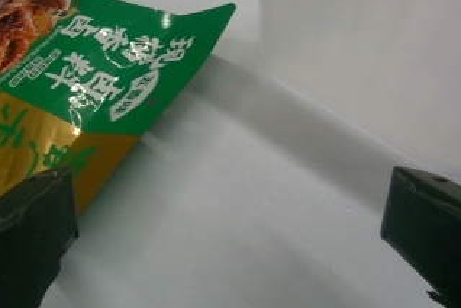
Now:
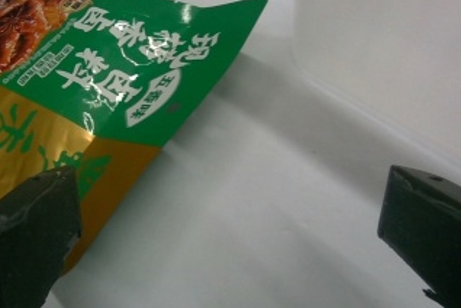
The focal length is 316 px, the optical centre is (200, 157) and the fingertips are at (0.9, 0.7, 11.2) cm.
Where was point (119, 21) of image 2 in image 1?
[103, 27]
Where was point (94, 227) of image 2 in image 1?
[81, 205]
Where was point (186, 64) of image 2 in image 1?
[164, 65]
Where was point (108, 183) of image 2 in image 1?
[93, 169]
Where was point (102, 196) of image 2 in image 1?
[88, 180]
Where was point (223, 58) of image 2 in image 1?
[197, 59]
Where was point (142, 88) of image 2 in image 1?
[125, 87]
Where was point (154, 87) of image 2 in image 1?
[135, 86]
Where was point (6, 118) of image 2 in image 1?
out of view
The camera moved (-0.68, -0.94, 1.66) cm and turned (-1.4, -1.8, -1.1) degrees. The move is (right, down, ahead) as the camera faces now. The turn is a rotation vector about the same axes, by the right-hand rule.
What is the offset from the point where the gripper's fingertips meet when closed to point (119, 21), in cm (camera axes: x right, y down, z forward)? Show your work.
Same point in image 1: (103, 27)
Lens distortion: small
Without the rotation = (103, 27) rotated by (1.4, 1.8, 1.1) degrees = (115, 17)
Disparity in x = 115 - 119 = -4 px, too small to triangulate
Depth by eye ≈ 19.5 cm
Right of the camera = (x - centre x) · depth / focal length = (119 - 200) · 19.5 / 316 = -5.0 cm
Down from the camera = (y - centre y) · depth / focal length = (21 - 157) · 19.5 / 316 = -8.4 cm
Offset = (right, down, depth) - fingertips = (-5.0, -8.4, 19.5) - (0.9, 0.7, 11.2) = (-5.9, -9.1, 8.3) cm
If I closed now, would that point be between the fingertips? no
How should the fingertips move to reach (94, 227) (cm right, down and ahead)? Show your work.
Same point in image 1: (81, 205)
Lens distortion: small
Without the rotation = (81, 205) rotated by (1.4, 1.8, 1.1) degrees = (92, 194)
Disparity in y = 194 - 227 = -33 px
Pixels from centre = 194 - 157 = 37 px
Depth = (focal length · move down - pixels from centre · move ahead) / disparity = (316 · (-0.94) - 37 · 1.66) / (-33) = (-297.04 - 61.42) / (-33) = -358.46 / (-33) = 10.9 cm
Right of the camera = (x - centre x) · depth / focal length = (94 - 200) · 10.9 / 316 = -3.7 cm
Down from the camera = (y - centre y) · depth / focal length = (227 - 157) · 10.9 / 316 = 2.4 cm
Offset = (right, down, depth) - fingertips = (-3.7, 2.4, 10.9) - (0.9, 0.7, 11.2) = (-4.6, 1.7, -0.3) cm
If I closed now, would that point be between the fingertips? maybe
